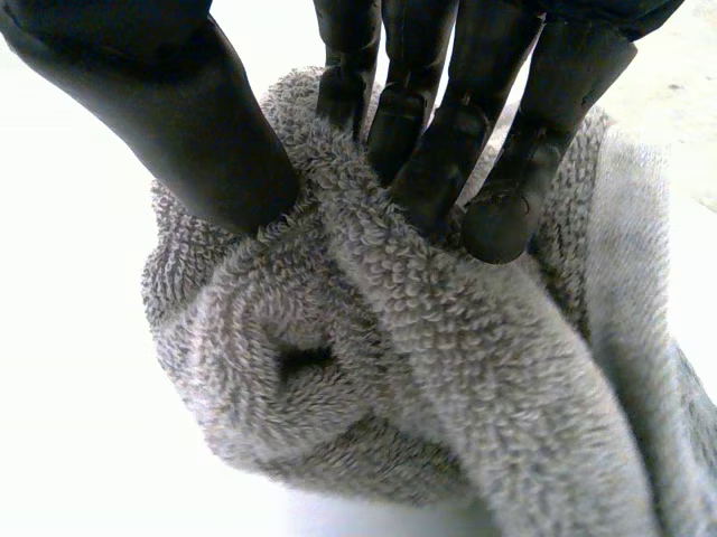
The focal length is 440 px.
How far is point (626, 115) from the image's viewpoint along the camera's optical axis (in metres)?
0.616

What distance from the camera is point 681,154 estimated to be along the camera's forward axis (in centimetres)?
56.3

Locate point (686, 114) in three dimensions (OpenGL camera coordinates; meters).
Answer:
(0.423, 0.192, -0.557)

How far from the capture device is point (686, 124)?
0.558m

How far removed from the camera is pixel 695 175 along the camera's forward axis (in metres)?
0.553

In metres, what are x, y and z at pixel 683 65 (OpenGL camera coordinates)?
(0.419, 0.254, -0.556)

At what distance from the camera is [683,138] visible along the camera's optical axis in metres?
0.561

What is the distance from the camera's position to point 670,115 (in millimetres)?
571

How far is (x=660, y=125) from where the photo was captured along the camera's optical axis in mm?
582

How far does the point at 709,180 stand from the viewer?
0.541 metres

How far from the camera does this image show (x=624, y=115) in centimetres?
61.8
